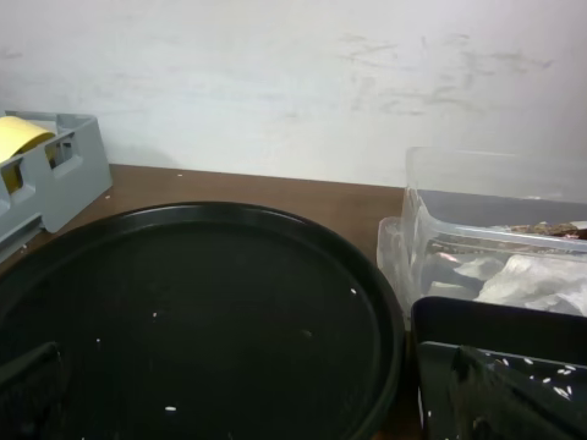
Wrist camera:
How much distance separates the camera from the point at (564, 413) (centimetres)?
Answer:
6.6 centimetres
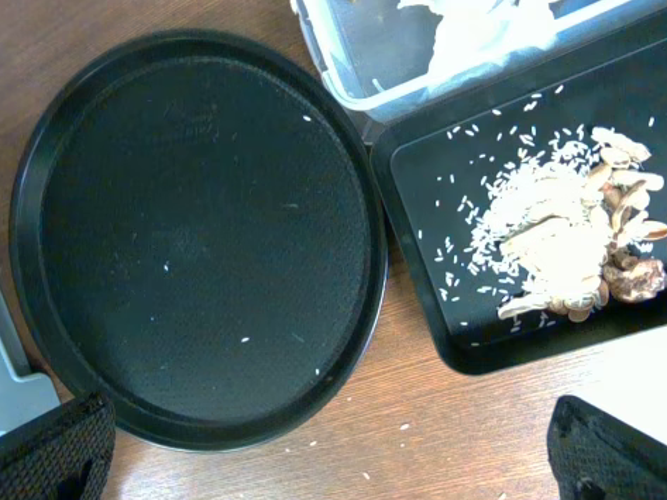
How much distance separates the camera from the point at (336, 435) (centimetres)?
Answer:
39.3 centimetres
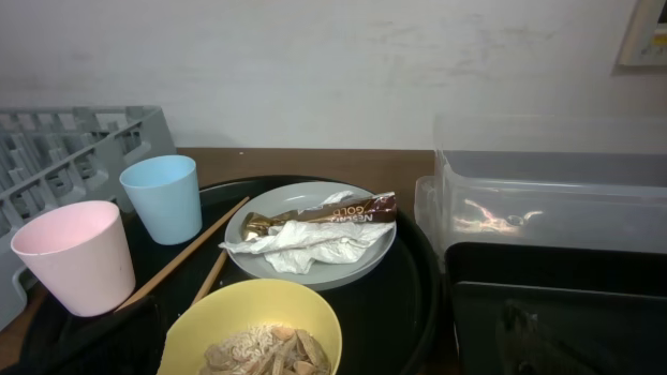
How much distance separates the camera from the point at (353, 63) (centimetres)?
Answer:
56.4 centimetres
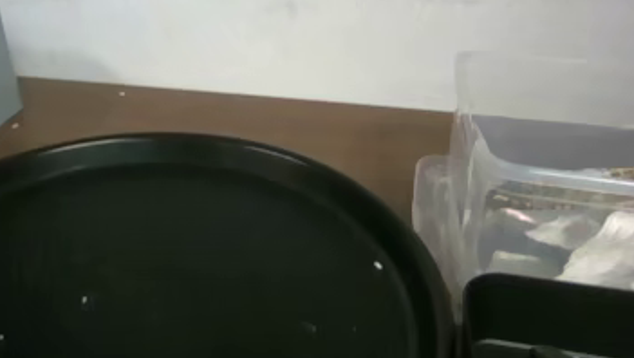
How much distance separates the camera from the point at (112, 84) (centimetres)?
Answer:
63.7 centimetres
